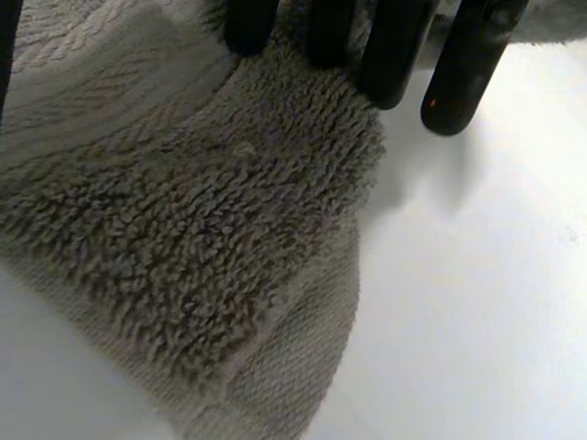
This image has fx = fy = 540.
Is the spot at pixel (514, 300) less than 0.1 meters out from the lens?
Answer: No
What's the distance from my viewpoint to the spot at pixel (445, 429)?
Answer: 0.131 meters
I want to know how far the spot at pixel (440, 437) is from the spot at pixel (434, 310).
Answer: 0.035 meters
What's farther from the viewpoint: the spot at pixel (531, 232) or the spot at pixel (521, 323)?
Answer: The spot at pixel (531, 232)
